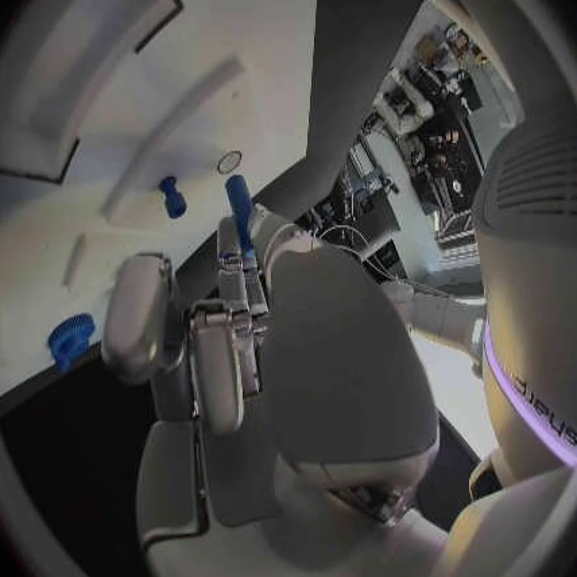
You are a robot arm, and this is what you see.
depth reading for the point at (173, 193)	96 millimeters.
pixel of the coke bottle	Can't see any coke bottle.
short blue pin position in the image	(173, 197)
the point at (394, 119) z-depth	1709 millimeters.
